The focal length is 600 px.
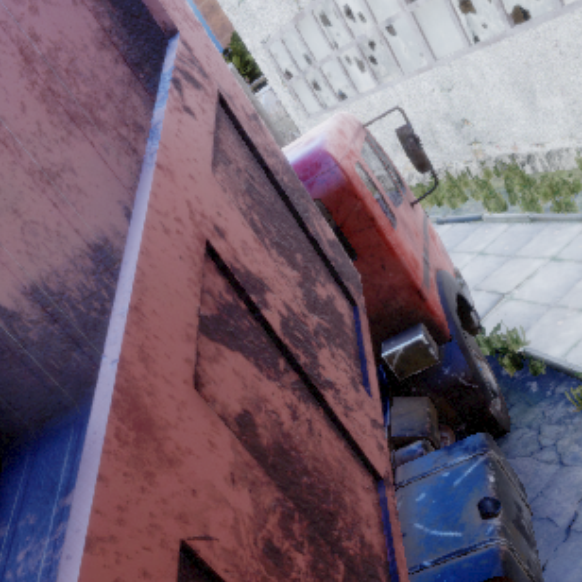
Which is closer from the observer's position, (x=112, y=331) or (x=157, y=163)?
(x=112, y=331)

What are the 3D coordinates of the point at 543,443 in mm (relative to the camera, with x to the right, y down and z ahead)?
(2697, 1624, 5972)

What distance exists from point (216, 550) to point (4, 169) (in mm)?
3028

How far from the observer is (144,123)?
3.61 meters

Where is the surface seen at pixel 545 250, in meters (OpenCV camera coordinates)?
(4.20, -0.68, 9.61)

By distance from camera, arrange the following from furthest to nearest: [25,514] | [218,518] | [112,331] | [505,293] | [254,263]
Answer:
[505,293] > [25,514] > [254,263] > [112,331] > [218,518]

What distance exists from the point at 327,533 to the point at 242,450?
49 centimetres

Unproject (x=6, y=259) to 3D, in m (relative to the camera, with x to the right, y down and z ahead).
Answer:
(-1.66, -0.14, 4.13)

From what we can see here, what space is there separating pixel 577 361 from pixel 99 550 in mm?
6674

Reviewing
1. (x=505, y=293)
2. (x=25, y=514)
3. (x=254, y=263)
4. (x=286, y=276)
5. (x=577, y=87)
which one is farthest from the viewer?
(x=577, y=87)

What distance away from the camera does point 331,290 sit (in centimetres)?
323

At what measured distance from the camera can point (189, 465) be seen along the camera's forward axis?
161cm

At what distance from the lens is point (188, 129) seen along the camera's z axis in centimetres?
264

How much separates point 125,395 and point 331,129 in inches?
174

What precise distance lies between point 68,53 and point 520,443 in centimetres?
528

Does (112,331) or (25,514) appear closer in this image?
(112,331)

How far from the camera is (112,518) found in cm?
133

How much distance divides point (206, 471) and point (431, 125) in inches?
581

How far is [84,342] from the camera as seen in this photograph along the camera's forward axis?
4245 millimetres

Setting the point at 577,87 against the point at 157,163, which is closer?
the point at 157,163

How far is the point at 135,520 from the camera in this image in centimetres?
138

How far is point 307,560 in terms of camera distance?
5.90 feet

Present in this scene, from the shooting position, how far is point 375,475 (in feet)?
8.32
